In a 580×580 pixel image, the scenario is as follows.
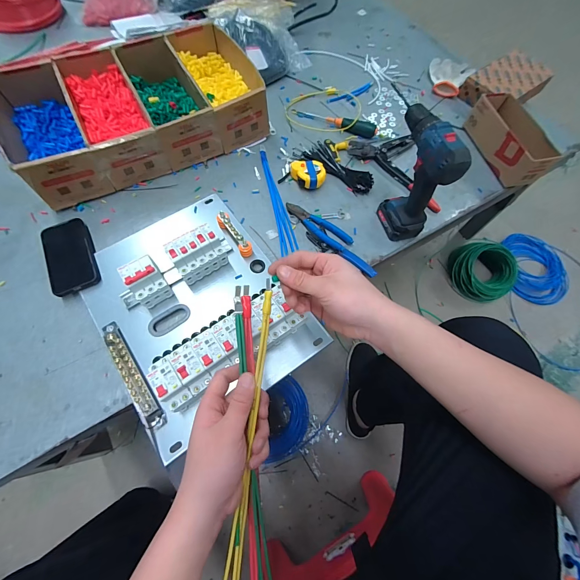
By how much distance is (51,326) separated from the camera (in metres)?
0.523

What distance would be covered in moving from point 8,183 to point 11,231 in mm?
141

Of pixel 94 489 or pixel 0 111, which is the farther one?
pixel 94 489

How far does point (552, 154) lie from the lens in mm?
658

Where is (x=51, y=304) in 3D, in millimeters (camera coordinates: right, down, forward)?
(-442, 27, 538)

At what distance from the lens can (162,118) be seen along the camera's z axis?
705mm

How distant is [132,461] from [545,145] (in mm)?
1315

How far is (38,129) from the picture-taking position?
68.5cm

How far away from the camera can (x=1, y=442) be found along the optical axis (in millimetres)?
441

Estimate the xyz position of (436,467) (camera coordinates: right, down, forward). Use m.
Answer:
(0.196, 0.239, 0.388)

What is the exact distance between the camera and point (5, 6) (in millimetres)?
908

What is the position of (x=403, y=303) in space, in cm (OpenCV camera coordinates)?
(42.8, 5.1, 109.3)

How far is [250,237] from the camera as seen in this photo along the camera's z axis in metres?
0.612

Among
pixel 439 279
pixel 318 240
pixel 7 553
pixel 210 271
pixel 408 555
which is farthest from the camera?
pixel 439 279

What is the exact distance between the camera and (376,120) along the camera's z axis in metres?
0.820

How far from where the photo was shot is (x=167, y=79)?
0.793 meters

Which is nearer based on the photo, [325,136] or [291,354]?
[291,354]

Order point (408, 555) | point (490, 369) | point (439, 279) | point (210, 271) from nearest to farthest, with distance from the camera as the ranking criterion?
point (490, 369), point (408, 555), point (210, 271), point (439, 279)

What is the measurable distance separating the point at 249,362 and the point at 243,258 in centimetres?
28.5

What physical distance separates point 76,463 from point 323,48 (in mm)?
1468

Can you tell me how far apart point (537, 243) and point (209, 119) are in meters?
1.406

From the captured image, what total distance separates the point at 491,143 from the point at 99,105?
0.956 m
